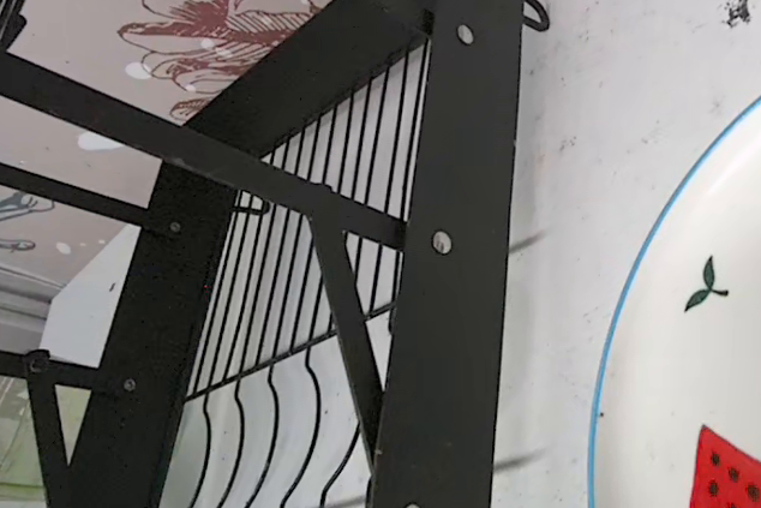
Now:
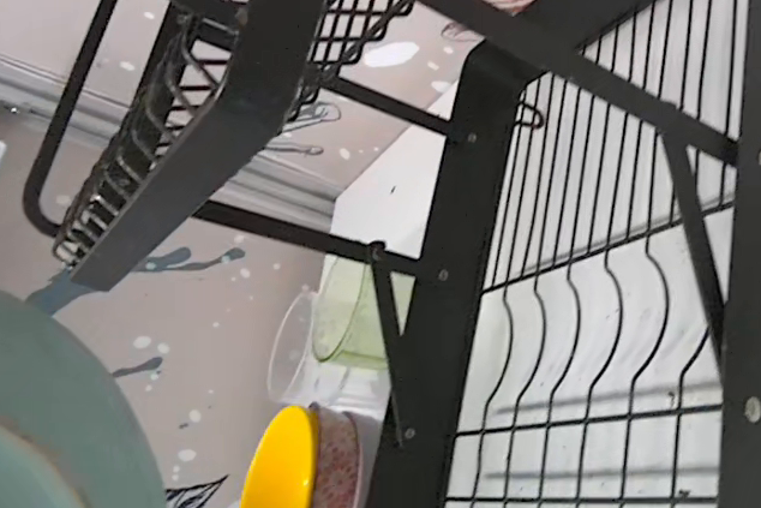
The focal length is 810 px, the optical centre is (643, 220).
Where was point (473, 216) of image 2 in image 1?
[169, 315]
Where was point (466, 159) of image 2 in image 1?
[165, 251]
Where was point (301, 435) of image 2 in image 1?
out of view
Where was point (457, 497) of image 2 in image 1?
out of view
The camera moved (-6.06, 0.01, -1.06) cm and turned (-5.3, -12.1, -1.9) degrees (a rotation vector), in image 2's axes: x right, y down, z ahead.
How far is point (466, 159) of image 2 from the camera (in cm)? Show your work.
Same point in image 1: (165, 251)
Lens distortion: small
With the camera's turn undone = (165, 251) rotated by (5.3, 12.1, 1.9) degrees = (373, 165)
Parallax in x = 373 - 466 = -93 px
Pixels from centre = 373 - 643 = -270 px
Depth = (focal length * move right - pixels from centre * move ahead) / parallax = (810 * (-6.06) - (-270) * (-1.06)) / (-93) = (-4908.6 - 286.2) / (-93) = -5194.8 / (-93) = 55.9 cm
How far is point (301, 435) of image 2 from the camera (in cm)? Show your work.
Same point in image 1: out of view, so can't triangulate
Depth by eye ≈ 53.4 cm
